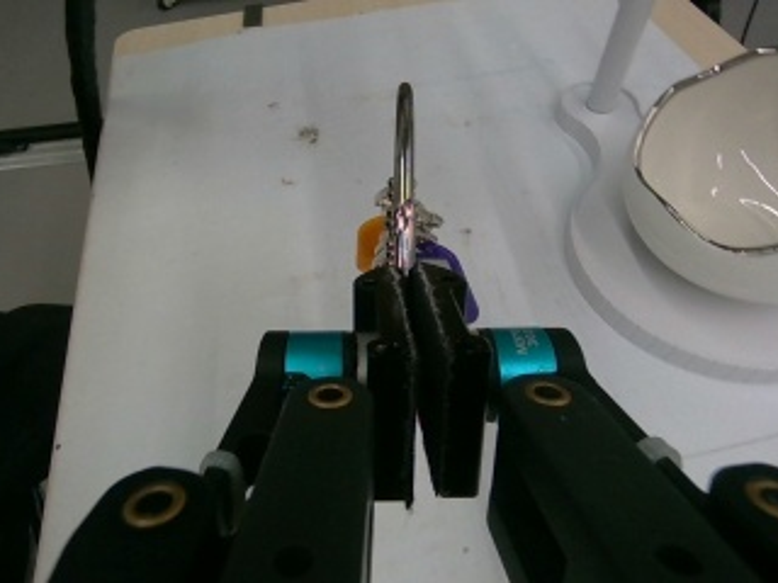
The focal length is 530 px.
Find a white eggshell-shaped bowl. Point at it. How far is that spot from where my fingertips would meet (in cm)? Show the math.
Where the fingertips would meet: pixel (391, 321), depth ≈ 11.2 cm
White eggshell-shaped bowl: pixel (745, 180), depth ≈ 30.5 cm
Forward = object depth − fingertip depth = 30.5 − 11.2 = 19.3 cm
Right of the fingertips ≈ 22.1 cm
Down from the fingertips ≈ -7.0 cm
Total distance = √(forward² + right² + down²) = √(19.3² + 22.1² + (-7.0)²) = 30.2 cm
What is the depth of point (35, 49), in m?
1.69
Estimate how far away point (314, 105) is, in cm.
44.9
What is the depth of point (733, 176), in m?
0.31
